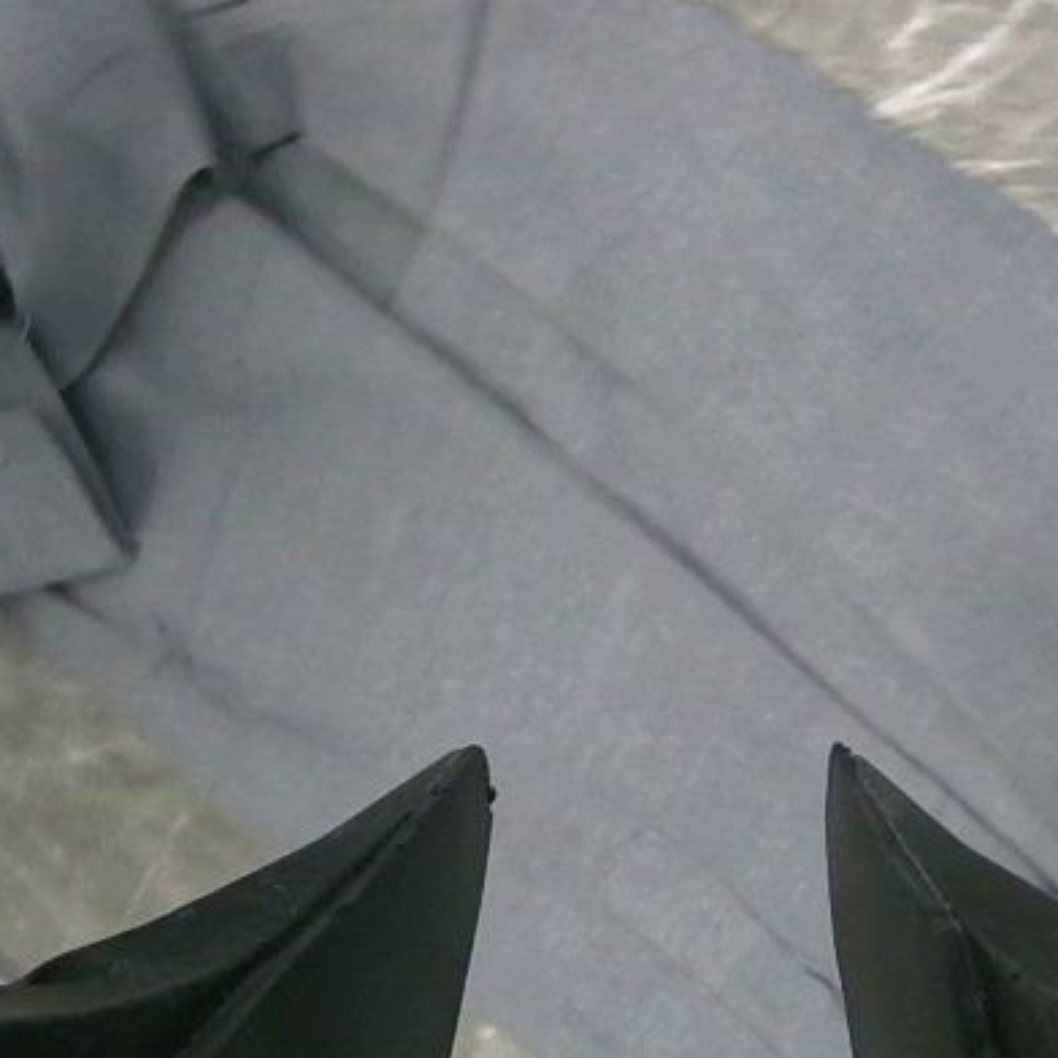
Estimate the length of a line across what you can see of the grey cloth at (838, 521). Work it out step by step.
Real size ≈ 25.1 cm
Edge pixels: (517, 1037), (1027, 219)
Size in pixels = √((1027 - 517)² + (1037 - 219)²) = 964 px
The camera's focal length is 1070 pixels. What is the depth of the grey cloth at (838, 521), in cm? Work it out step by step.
Distance from the camera = focal length × real size / size in pixels = 1070 × 25.1 / 964 = 27.9 cm
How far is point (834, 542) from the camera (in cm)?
25.5
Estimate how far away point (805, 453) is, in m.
0.255
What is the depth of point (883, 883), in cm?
10.1
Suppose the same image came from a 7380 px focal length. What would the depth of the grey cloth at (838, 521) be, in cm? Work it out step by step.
Distance from the camera = focal length × real size / size in pixels = 7380 × 25.1 / 964 = 192.2 cm
